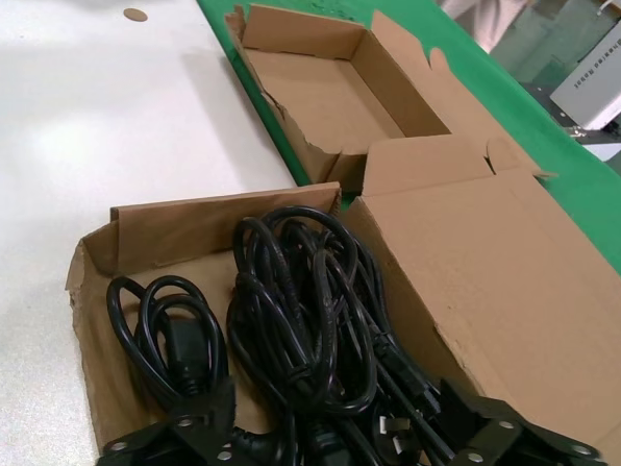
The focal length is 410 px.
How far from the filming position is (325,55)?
1.823ft

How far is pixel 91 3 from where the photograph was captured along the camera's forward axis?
18.04 inches

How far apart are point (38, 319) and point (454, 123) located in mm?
459

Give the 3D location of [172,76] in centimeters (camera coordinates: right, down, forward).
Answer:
(-14.7, -16.6, 43.1)

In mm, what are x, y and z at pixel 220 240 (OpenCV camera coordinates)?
(-68, 5, 307)

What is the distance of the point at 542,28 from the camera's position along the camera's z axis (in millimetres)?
4287

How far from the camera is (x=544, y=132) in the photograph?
26.96 inches

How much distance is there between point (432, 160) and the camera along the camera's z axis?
1.279 ft

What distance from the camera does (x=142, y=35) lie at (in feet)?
1.495

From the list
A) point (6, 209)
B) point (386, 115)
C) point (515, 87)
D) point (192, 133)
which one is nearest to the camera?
point (6, 209)

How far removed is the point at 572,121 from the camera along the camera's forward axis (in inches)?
86.62

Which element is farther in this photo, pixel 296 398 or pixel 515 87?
pixel 515 87

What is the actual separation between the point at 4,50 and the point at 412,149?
388 mm

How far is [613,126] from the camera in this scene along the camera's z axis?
90.60 inches

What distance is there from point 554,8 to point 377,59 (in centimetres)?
590.5

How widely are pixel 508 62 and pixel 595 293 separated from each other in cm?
358.9

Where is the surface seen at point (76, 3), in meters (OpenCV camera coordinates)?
(-0.261, -0.256, 0.449)

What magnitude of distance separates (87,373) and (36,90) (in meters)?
0.269

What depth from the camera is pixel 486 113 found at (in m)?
0.647

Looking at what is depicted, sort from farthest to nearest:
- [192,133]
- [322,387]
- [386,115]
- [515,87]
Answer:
[515,87] > [386,115] > [192,133] > [322,387]

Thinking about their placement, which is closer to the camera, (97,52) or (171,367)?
(171,367)

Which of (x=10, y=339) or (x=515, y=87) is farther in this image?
(x=515, y=87)

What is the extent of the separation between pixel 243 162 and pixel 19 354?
235 millimetres
